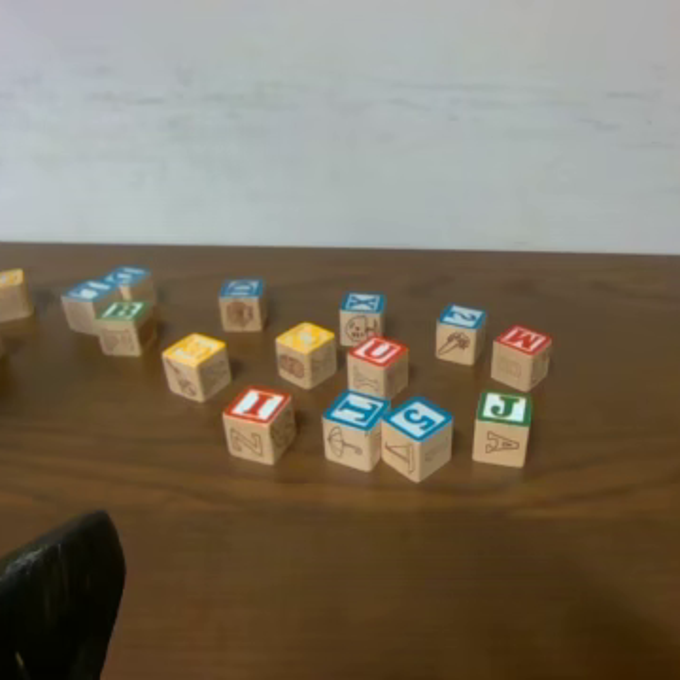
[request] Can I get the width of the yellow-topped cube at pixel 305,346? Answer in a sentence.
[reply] Edge to edge, the yellow-topped cube at pixel 305,346 spans 1.5 in.
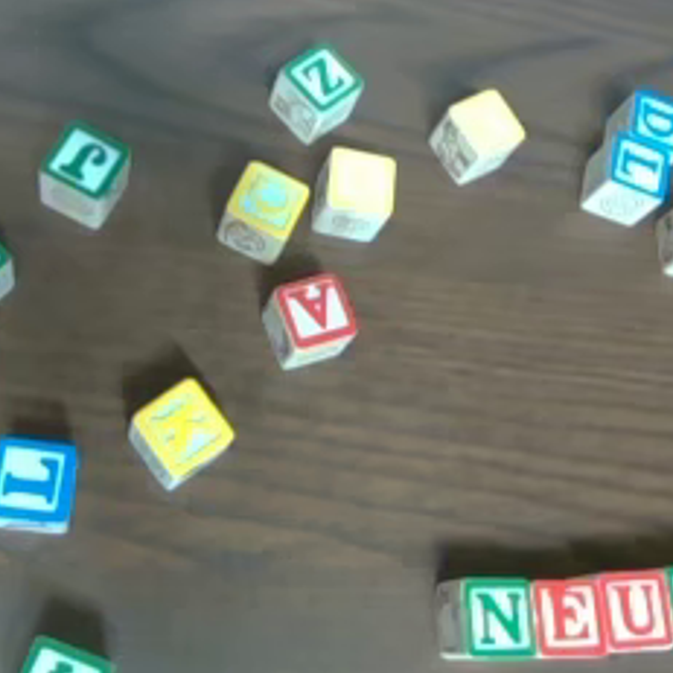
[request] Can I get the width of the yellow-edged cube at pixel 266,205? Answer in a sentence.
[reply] Edge to edge, the yellow-edged cube at pixel 266,205 spans 1.2 in.
